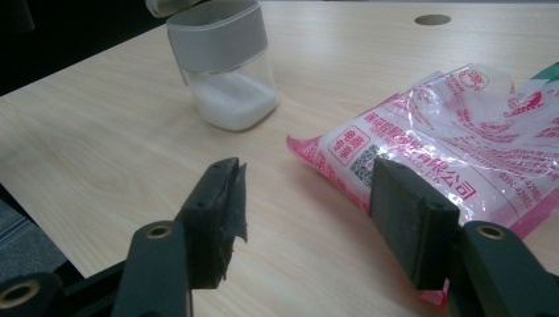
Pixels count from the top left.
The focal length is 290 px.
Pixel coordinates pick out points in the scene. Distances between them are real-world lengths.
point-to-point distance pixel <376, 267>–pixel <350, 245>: 20 millimetres
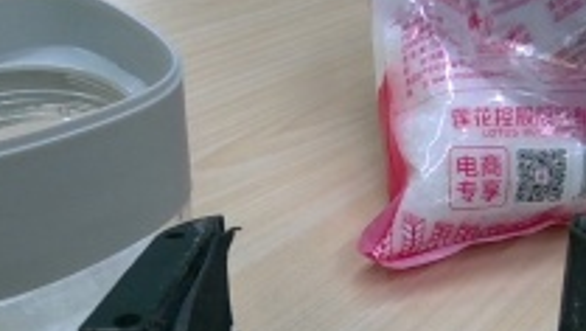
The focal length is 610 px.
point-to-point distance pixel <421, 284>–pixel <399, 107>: 75 millimetres
